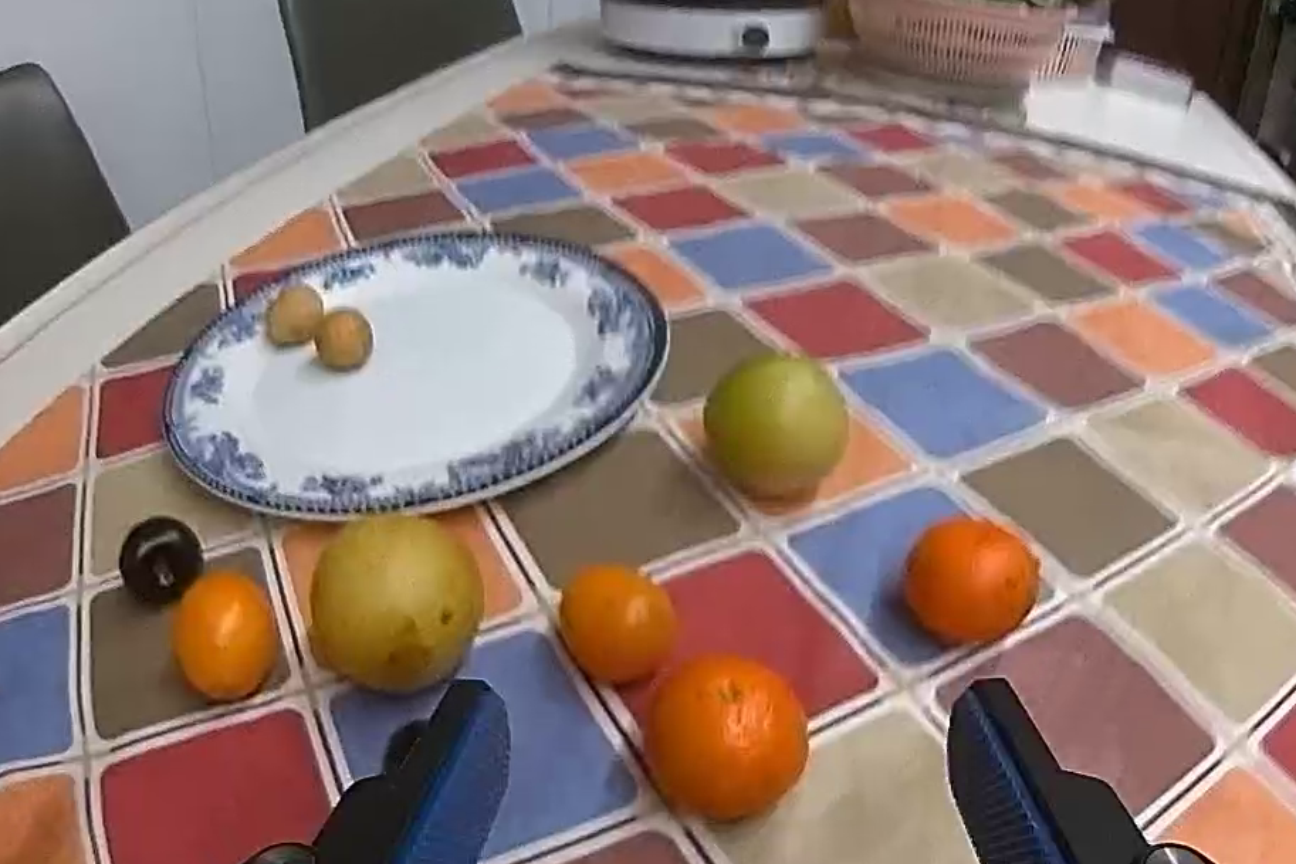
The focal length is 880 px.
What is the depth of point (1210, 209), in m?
0.620
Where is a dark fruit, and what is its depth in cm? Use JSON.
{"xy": [159, 556], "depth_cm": 23.4}
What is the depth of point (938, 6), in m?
0.699
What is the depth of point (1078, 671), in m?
0.249
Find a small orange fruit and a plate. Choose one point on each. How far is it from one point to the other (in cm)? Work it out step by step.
Small orange fruit: pixel (727, 735), depth ≈ 19.3 cm
Plate: pixel (514, 351), depth ≈ 36.6 cm
Gap across the image ≈ 14.3 cm
Depth gap = 36.6 − 19.3 = 17.3 cm
Total distance = √(gap across the image² + depth gap²) = √(14.3² + 17.3²) = 22.4 cm
